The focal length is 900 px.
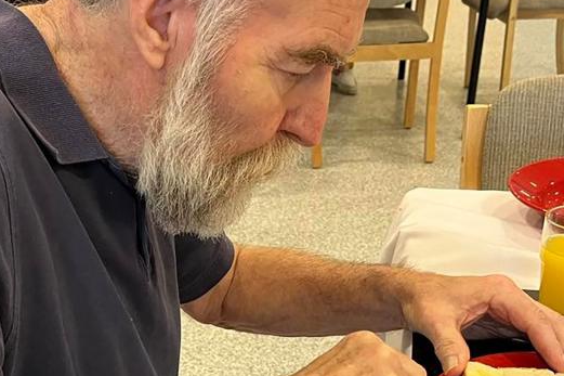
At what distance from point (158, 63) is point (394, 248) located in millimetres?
590

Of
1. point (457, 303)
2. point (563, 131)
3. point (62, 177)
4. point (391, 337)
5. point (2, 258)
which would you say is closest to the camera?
point (2, 258)

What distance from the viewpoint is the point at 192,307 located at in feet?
4.13

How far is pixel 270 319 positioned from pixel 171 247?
229 millimetres

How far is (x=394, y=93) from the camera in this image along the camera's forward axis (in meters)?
4.00

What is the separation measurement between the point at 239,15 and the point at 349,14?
112 mm

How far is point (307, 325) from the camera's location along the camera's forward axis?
123 cm

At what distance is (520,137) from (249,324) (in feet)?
2.01

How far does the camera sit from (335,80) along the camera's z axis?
4.01 metres

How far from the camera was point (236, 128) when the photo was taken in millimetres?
897

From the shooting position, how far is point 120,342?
36.5 inches

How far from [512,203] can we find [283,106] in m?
0.56

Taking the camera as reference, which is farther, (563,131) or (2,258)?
(563,131)

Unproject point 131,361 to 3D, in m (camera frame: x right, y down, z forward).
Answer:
(-0.16, 0.18, 0.95)

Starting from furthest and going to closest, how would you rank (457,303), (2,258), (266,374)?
1. (266,374)
2. (457,303)
3. (2,258)

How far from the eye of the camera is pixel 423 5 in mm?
3672

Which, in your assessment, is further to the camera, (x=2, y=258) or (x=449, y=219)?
(x=449, y=219)

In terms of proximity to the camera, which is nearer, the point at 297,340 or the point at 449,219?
the point at 449,219

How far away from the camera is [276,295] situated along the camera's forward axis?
125cm

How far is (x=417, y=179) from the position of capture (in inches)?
125

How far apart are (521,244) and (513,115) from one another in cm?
40

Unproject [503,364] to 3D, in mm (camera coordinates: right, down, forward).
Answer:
(237, 188, 964)

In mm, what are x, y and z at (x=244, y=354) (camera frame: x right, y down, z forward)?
(-93, 411, 2220)
